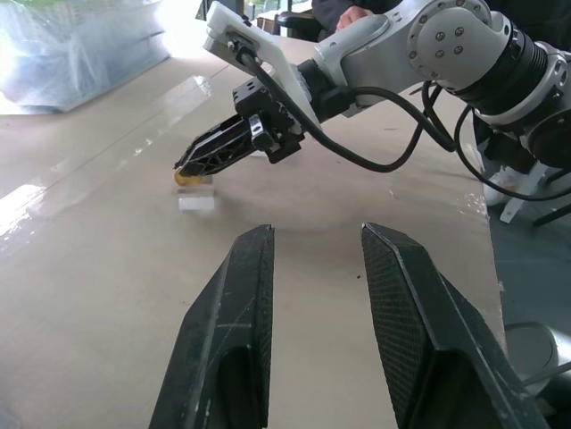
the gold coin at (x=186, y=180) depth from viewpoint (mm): 311
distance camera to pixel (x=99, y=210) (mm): 289
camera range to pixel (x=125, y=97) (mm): 456
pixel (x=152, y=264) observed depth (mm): 251
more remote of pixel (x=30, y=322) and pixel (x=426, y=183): pixel (x=426, y=183)
